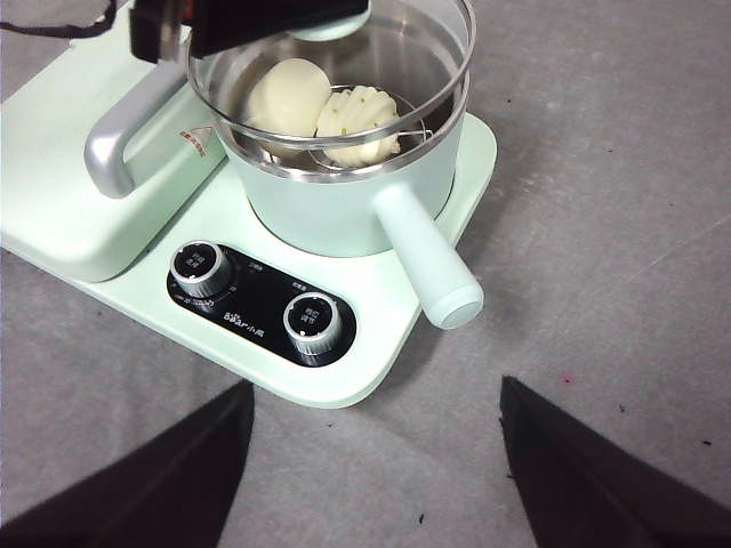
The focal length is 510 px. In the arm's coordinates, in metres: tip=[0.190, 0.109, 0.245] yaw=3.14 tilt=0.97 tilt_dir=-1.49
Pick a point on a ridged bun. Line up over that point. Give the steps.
Ridged bun: pixel (363, 114)
Going straight down, the gripper lands at: (413, 534)
Offset right in the image ≈ -0.018 m
Offset up in the image ≈ 0.220 m
Image right, in the arm's axes = (cos(yaw), sin(yaw)) = (cos(3.14), sin(3.14)) = (-1.000, 0.002)
Image up, in the arm's axes = (-sin(yaw), cos(yaw)) = (-0.002, -1.000)
Move = offset right * image right + offset up * image up = -0.018 * (-1.000, 0.002) + 0.220 * (-0.002, -1.000) = (0.018, -0.220) m
Goal = tip + move = (0.190, 0.109) + (0.018, -0.220) = (0.208, -0.111) m
Length of the move = sqrt(0.018^2 + (-0.220)^2) = 0.221 m
Lined up before moving (within 0.02 m)? 0.221 >= 0.02, so no
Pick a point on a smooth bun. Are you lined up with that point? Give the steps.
Smooth bun: pixel (286, 97)
Going straight down, the gripper lands at: (413, 534)
Offset right in the image ≈ -0.067 m
Offset up in the image ≈ 0.231 m
Image right, in the arm's axes = (cos(yaw), sin(yaw)) = (cos(3.14), sin(3.14)) = (-1.000, 0.002)
Image up, in the arm's axes = (-sin(yaw), cos(yaw)) = (-0.002, -1.000)
Move = offset right * image right + offset up * image up = -0.067 * (-1.000, 0.002) + 0.231 * (-0.002, -1.000) = (0.067, -0.231) m
Goal = tip + move = (0.190, 0.109) + (0.067, -0.231) = (0.257, -0.122) m
Length of the move = sqrt(0.067^2 + (-0.231)^2) = 0.241 m
Lined up (within 0.02 m)? 0.241 >= 0.02, so no
